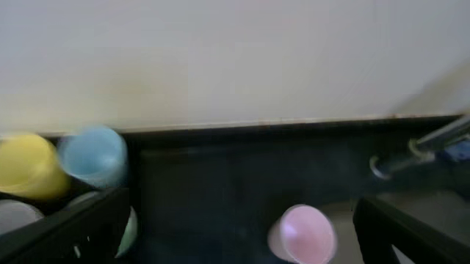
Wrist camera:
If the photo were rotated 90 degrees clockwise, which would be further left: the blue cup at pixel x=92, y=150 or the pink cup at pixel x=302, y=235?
the pink cup
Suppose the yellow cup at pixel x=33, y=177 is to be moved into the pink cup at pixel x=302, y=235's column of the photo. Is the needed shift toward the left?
no
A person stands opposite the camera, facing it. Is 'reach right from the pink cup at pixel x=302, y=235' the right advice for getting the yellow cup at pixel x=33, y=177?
yes
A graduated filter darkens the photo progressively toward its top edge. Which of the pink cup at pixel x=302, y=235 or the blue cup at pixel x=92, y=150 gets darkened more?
the blue cup
